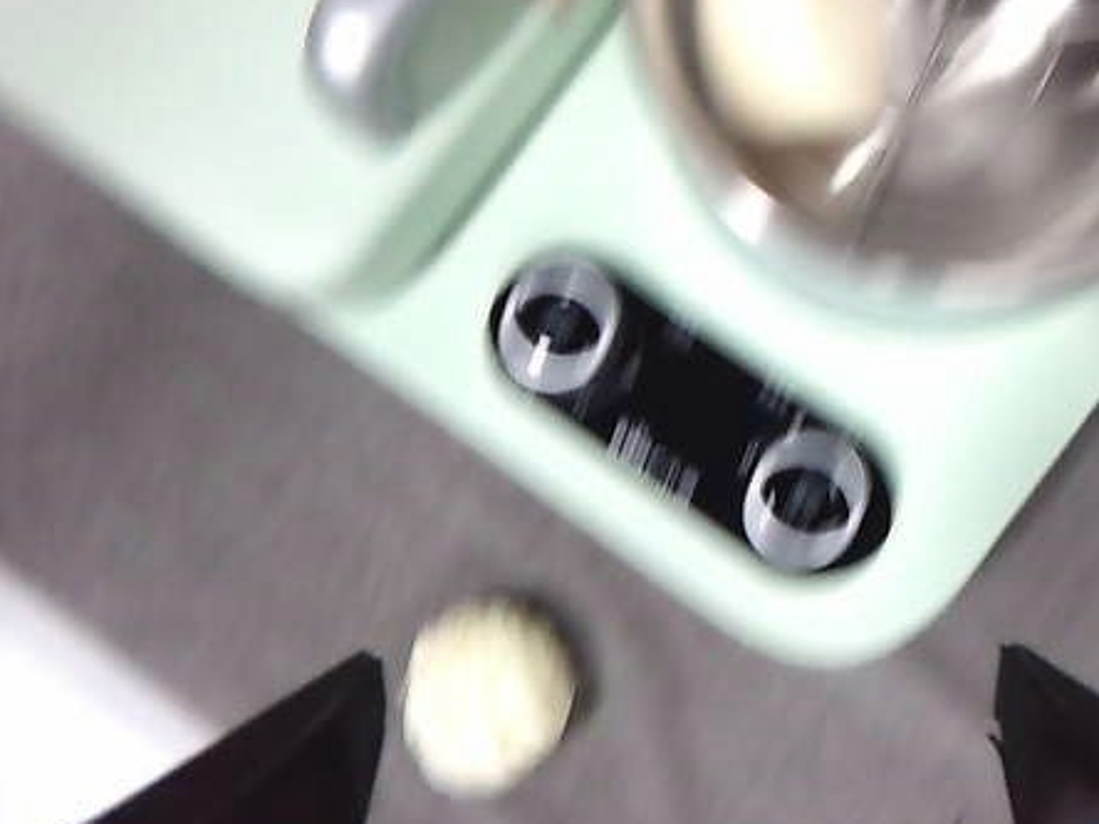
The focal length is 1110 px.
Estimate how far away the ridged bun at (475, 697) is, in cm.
35.0
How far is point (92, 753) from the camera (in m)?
0.388
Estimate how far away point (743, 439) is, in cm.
32.0
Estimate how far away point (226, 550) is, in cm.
38.9
